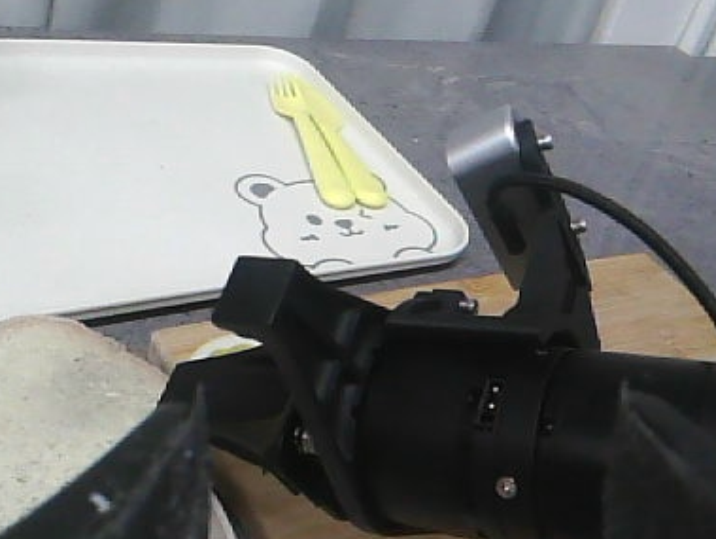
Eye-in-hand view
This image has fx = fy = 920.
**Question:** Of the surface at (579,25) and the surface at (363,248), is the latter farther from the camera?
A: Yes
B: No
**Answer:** B

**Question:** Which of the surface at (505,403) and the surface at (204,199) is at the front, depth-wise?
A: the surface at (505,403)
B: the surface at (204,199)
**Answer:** A

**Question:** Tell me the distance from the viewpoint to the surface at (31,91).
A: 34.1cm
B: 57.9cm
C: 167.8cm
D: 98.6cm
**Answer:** B

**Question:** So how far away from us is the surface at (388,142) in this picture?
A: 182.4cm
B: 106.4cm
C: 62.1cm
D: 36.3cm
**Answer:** C

